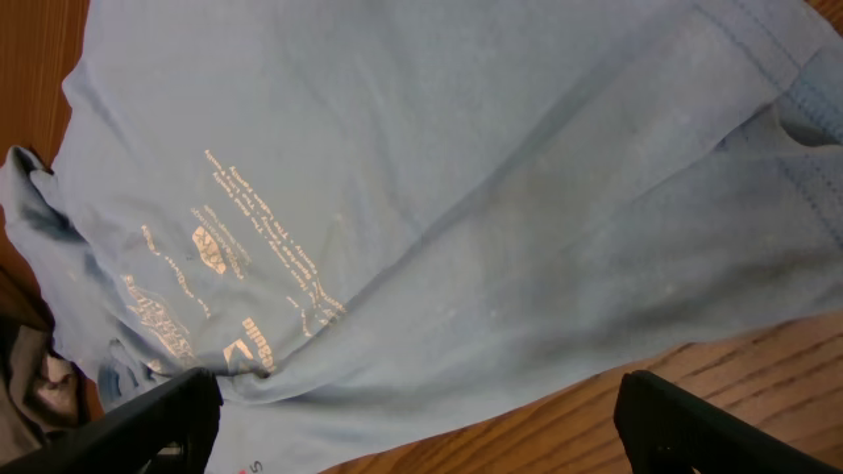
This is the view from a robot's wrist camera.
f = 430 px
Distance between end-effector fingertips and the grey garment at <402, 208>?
0.14 m
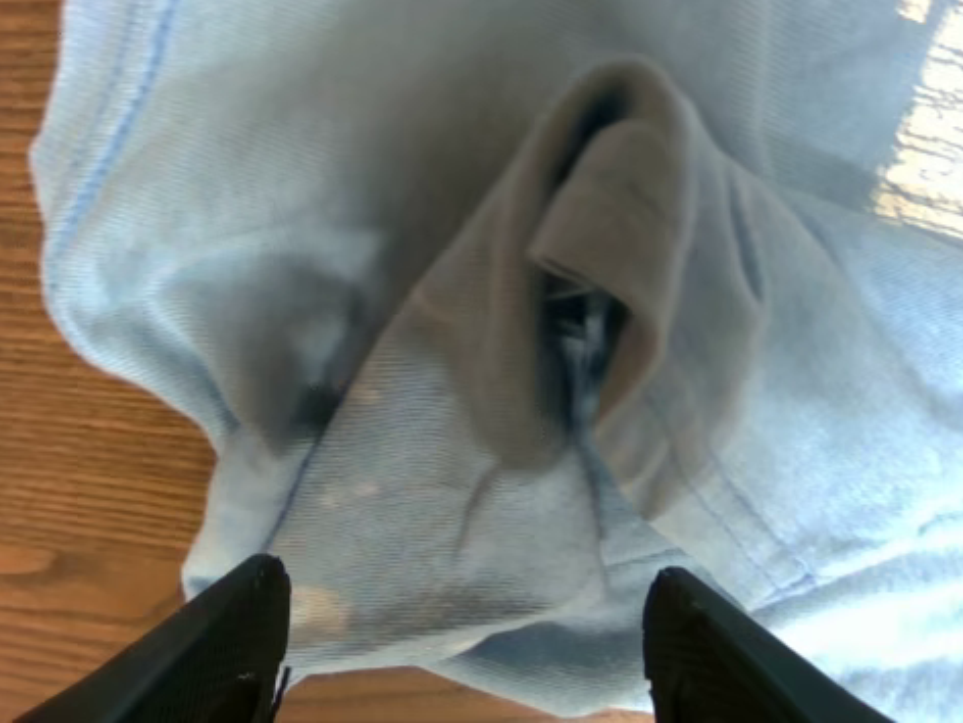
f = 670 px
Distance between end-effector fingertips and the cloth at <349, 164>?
0.07 m
